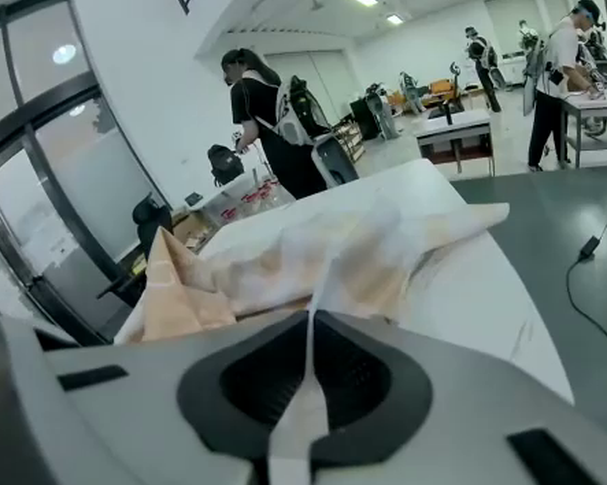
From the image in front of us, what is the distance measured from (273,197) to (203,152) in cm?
113.5

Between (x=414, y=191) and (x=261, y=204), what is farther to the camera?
(x=261, y=204)

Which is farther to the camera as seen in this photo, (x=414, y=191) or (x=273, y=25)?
(x=273, y=25)

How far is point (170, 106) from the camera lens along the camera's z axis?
1874 mm

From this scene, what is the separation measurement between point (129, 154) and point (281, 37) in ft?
11.060

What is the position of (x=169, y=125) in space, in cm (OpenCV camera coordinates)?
(-157.3, -128.5, 191.8)

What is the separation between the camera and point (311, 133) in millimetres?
1051

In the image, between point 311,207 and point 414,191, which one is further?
point 311,207

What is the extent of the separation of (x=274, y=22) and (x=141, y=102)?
8.197ft

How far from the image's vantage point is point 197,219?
1999 millimetres

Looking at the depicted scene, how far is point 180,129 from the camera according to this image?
6.619 feet

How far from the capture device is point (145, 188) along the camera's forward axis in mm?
2112

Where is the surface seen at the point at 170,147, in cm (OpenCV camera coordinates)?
(-153.4, -103.0, 198.3)

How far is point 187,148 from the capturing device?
2.115 meters

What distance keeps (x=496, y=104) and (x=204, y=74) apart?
5219 millimetres

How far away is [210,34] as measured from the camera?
1589mm

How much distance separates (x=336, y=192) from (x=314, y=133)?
0.732 m

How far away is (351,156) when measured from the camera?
12.446ft

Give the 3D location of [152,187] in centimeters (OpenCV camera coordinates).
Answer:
(-184.1, -61.4, 216.0)

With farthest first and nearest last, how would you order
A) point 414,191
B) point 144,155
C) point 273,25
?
point 273,25, point 144,155, point 414,191

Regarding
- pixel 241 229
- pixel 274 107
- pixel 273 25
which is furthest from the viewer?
pixel 273 25

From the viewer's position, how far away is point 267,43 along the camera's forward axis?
260.3 cm

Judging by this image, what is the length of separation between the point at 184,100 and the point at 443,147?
2.947 metres
